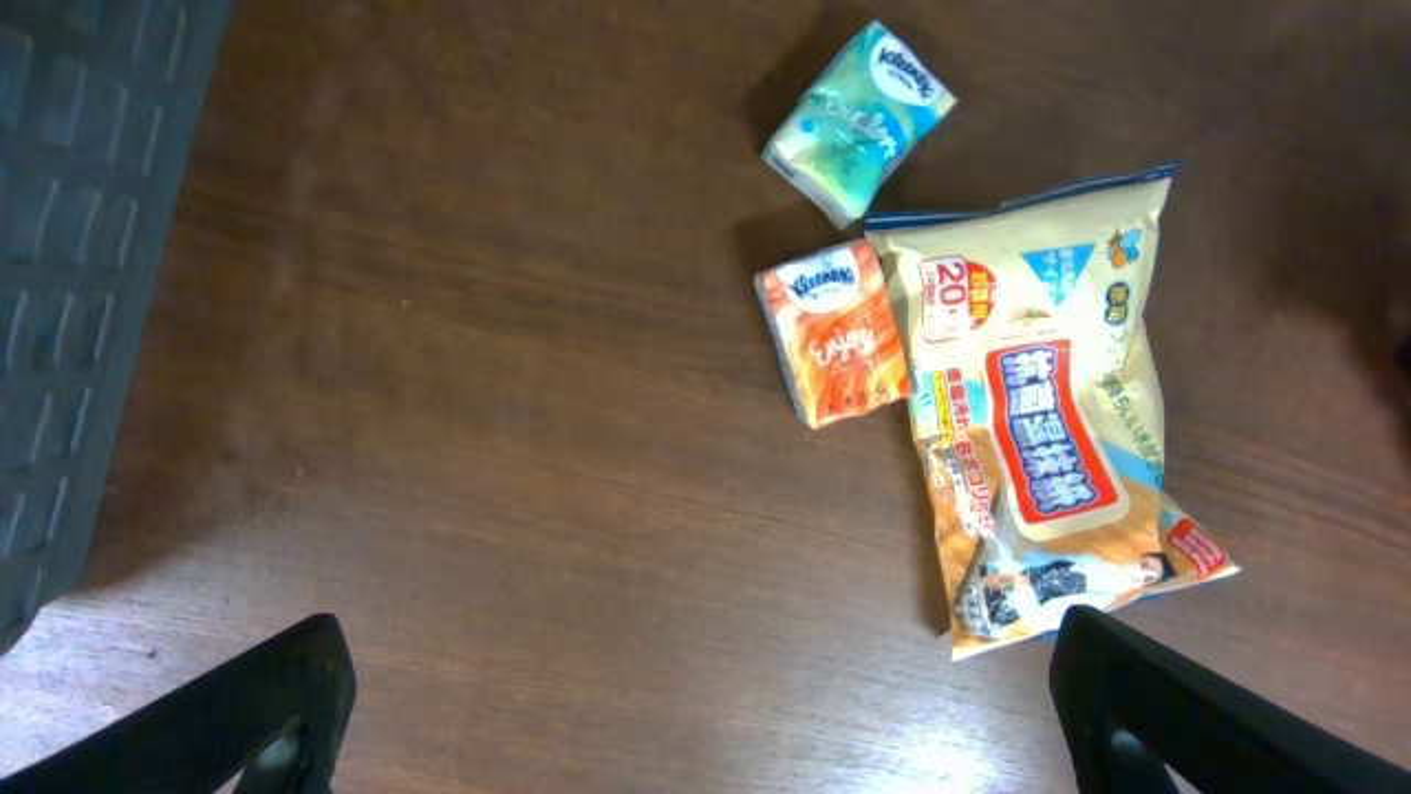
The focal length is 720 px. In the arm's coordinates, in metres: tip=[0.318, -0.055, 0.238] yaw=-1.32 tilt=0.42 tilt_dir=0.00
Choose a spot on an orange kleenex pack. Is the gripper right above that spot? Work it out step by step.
Orange kleenex pack: pixel (825, 301)
Going straight down, the gripper lands at: (647, 440)
Gap right in the image ≈ 0.078 m
Gap up in the image ≈ 0.066 m
Image right, in the arm's axes = (cos(yaw), sin(yaw)) = (cos(-1.32), sin(-1.32)) = (0.248, -0.969)
Image up, in the arm's axes = (-sin(yaw), cos(yaw)) = (0.969, 0.248)
Move = gap right × image right + gap up × image up = 0.078 × (0.248, -0.969) + 0.066 × (0.969, 0.248) = (0.083, -0.059) m
Goal = tip + move = (0.318, -0.055) + (0.083, -0.059) = (0.401, -0.114) m
Distance to move = √(0.083² + (-0.059)²) = 0.102 m
Lined up (within 0.02 m)? 0.102 ≥ 0.02, so no
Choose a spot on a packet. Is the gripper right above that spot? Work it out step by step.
Packet: pixel (878, 100)
Going straight down, the gripper lands at: (647, 440)
Gap right in the image ≈ 0.099 m
Gap up in the image ≈ 0.154 m
Image right, in the arm's axes = (cos(yaw), sin(yaw)) = (cos(-1.32), sin(-1.32)) = (0.248, -0.969)
Image up, in the arm's axes = (-sin(yaw), cos(yaw)) = (0.969, 0.248)
Move = gap right × image right + gap up × image up = 0.099 × (0.248, -0.969) + 0.154 × (0.969, 0.248) = (0.174, -0.058) m
Goal = tip + move = (0.318, -0.055) + (0.174, -0.058) = (0.492, -0.113) m
Distance to move = √(0.174² + (-0.058)²) = 0.183 m
Lined up (within 0.02 m)? 0.183 ≥ 0.02, so no
